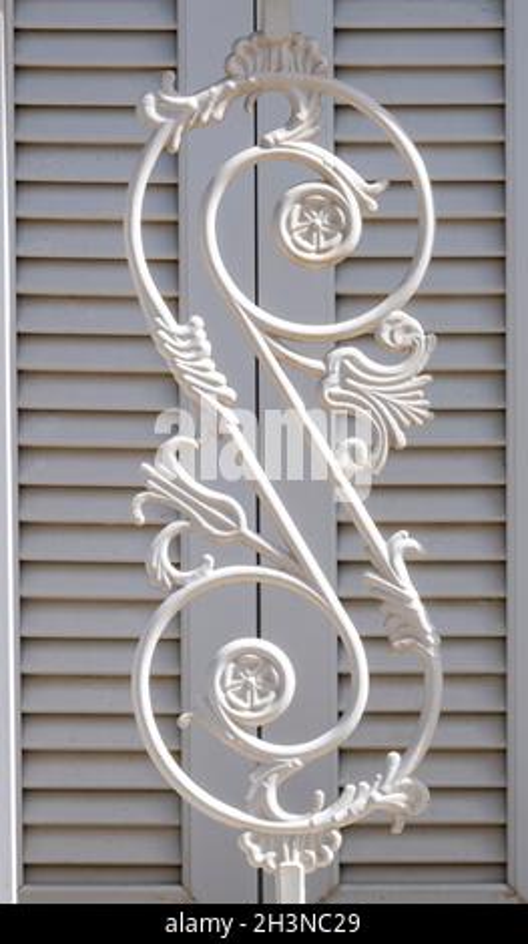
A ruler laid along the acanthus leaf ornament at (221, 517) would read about eighty centimetres.
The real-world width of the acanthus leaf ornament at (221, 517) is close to twenty-four centimetres.
